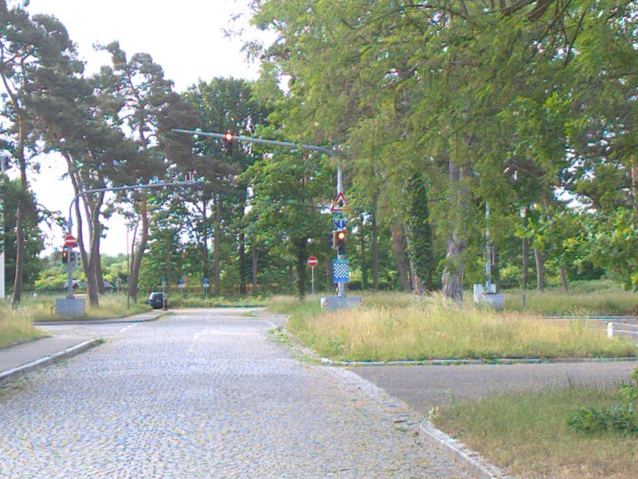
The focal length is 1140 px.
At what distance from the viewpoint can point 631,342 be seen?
25.9 metres

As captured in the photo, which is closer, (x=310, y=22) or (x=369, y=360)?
(x=310, y=22)

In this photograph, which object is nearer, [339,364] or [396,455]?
[396,455]

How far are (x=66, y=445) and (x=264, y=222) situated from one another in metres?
63.0

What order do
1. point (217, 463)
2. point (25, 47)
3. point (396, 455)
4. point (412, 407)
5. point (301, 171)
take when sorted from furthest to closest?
point (301, 171) > point (25, 47) > point (412, 407) > point (396, 455) > point (217, 463)

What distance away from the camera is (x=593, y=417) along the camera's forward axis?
10337 millimetres

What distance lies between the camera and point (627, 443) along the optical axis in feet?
31.7

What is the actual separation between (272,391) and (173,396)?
1670mm

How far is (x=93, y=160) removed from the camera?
2628 inches

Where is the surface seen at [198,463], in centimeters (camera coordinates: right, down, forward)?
(-108, 191, 1015)

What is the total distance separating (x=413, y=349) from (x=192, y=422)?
1191 cm

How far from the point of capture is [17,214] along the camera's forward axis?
6482cm

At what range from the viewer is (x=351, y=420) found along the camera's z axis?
13.6 meters

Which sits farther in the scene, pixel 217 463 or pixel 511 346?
pixel 511 346

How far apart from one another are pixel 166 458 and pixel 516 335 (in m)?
16.4

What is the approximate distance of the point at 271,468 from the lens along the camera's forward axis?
32.2 ft

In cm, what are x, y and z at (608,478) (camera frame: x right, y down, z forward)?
(216, 170, 861)

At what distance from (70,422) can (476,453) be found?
17.7 ft

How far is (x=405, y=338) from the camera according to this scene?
25021 mm

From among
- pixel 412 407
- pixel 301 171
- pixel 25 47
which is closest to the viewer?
pixel 412 407

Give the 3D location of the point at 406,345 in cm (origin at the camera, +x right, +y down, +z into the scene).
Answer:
(185, 215, 2435)

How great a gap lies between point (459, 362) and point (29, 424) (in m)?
12.2

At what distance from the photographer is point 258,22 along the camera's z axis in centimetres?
1221
